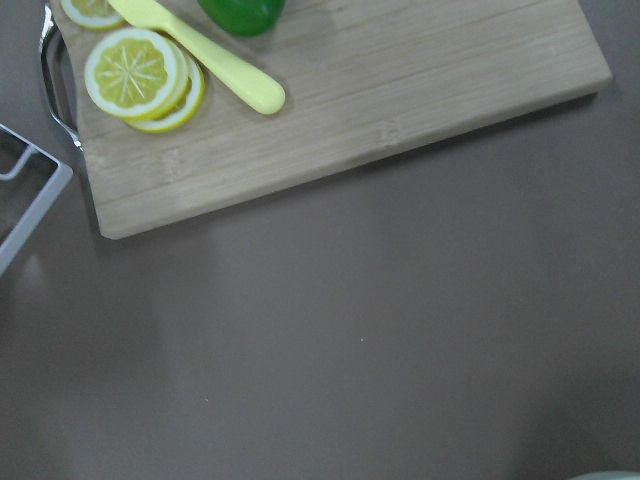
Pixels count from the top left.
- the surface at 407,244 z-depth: 288 mm
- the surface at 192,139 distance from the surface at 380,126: 116 mm
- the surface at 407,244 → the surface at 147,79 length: 187 mm
